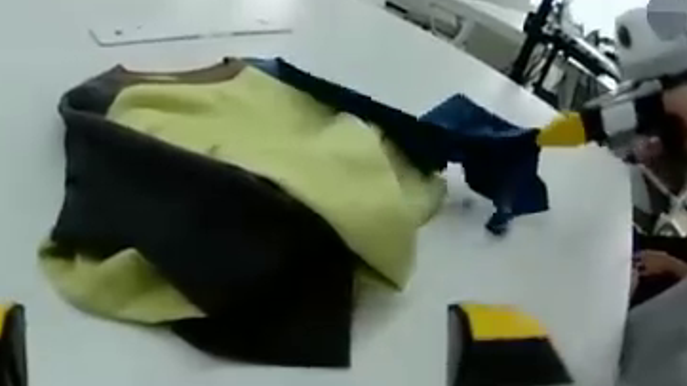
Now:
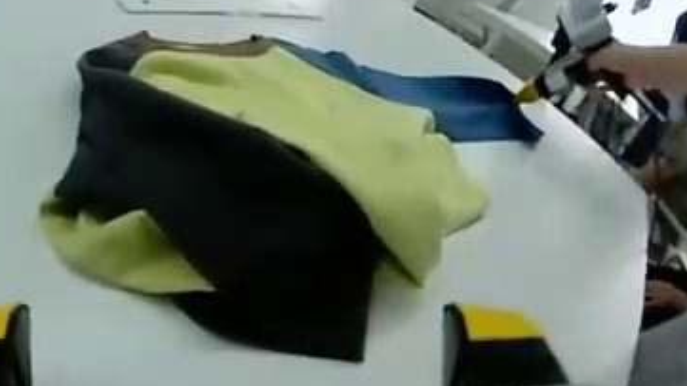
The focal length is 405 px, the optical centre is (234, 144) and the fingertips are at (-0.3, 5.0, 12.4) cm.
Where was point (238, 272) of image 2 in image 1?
[224, 296]
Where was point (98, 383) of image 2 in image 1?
out of view
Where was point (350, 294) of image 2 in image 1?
[332, 305]
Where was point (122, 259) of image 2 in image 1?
[119, 294]
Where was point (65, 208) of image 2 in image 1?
[62, 251]
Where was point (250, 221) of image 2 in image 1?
[230, 250]
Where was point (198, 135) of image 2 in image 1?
[176, 174]
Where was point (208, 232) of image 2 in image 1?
[193, 263]
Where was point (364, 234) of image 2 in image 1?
[338, 250]
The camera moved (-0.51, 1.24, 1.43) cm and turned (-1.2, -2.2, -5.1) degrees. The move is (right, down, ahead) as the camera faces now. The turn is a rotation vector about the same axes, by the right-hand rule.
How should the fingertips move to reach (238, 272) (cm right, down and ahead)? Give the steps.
Match in image 1: (224, 296)
Lens distortion: too large to triangulate
Estimated depth: about 15.6 cm
Right of the camera: about 0.2 cm
Down from the camera: about 5.1 cm
From the fingertips = (right, down, depth) - fingertips = (0.2, 5.1, 15.6) - (-0.3, 5.0, 12.4) = (0.5, 0.1, 3.2) cm
Between the fingers? no
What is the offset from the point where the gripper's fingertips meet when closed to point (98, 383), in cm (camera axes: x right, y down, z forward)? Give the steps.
Match in image 1: out of view, so can't triangulate
Estimated depth: about 13.0 cm
Right of the camera: about -5.3 cm
Down from the camera: about 9.2 cm
From the fingertips = (right, down, depth) - fingertips = (-5.3, 9.2, 13.0) - (-0.3, 5.0, 12.4) = (-5.0, 4.2, 0.6) cm
Between the fingers? no
